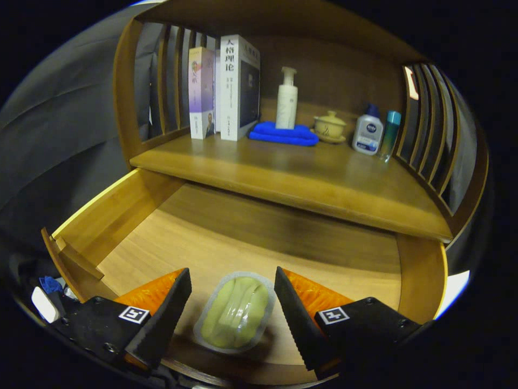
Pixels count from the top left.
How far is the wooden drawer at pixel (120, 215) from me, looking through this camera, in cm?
Approx. 21.7 cm
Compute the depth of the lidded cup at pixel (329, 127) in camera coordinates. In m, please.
Approx. 0.343 m
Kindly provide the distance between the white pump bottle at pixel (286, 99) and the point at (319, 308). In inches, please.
Approx. 15.8 in
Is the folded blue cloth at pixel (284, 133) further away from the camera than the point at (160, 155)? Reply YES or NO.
YES
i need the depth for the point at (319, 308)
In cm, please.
Approx. 7.7 cm
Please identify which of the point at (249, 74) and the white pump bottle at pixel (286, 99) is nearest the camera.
The point at (249, 74)
